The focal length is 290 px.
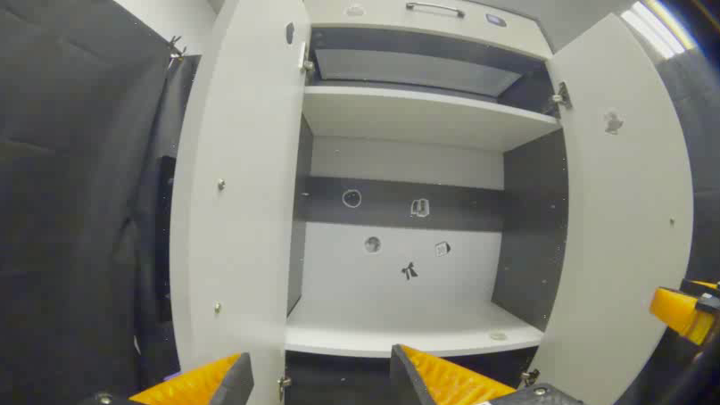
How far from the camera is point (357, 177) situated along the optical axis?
685 millimetres

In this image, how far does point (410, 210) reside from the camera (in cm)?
69.5

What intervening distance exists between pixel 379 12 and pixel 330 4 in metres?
0.103

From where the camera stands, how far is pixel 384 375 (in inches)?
23.24

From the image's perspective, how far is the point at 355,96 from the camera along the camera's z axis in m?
0.471

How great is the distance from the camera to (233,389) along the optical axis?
9.7 centimetres

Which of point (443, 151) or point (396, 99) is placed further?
point (443, 151)

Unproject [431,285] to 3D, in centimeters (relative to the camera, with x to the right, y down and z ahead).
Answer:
(18.9, 23.9, 69.0)

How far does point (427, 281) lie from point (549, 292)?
316 mm

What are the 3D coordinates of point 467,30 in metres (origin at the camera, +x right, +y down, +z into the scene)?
(0.253, -0.416, 0.479)

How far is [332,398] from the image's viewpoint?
479 millimetres

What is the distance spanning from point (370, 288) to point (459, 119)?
0.482 meters

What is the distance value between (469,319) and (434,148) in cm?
48.3

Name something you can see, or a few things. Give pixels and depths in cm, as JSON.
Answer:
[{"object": "handle", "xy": [433, 8], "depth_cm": 47.9}, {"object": "white shoe cabinet", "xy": [419, 118], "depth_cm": 55.2}]

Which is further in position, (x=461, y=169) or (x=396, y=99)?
(x=461, y=169)

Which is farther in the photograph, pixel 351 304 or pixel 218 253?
pixel 351 304

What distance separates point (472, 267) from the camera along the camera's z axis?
0.712 metres

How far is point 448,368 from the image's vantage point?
111mm
